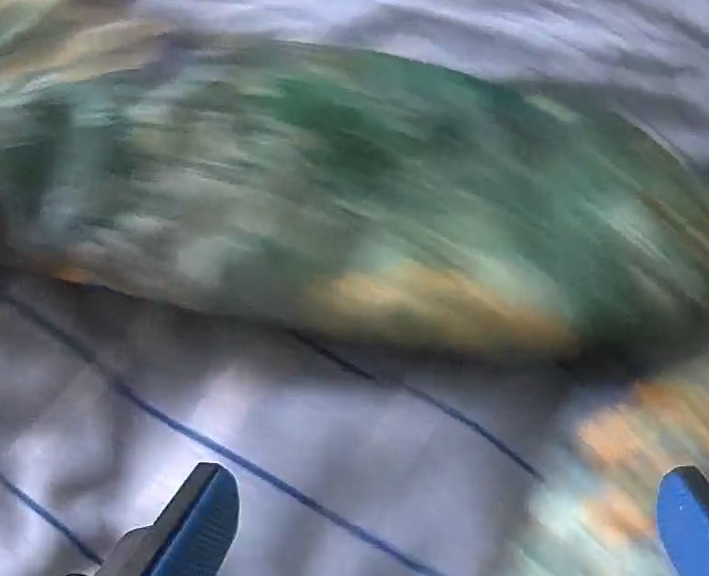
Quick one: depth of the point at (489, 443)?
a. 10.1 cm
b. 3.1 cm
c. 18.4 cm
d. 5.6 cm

c. 18.4 cm

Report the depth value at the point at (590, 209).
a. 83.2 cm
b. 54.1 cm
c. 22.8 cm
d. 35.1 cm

c. 22.8 cm

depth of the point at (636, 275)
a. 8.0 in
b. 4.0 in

a. 8.0 in

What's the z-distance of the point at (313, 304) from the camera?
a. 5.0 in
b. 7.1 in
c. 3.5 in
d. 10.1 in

b. 7.1 in

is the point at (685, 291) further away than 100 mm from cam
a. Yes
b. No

a. Yes

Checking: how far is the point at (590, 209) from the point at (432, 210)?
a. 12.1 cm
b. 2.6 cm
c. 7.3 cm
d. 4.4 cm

c. 7.3 cm

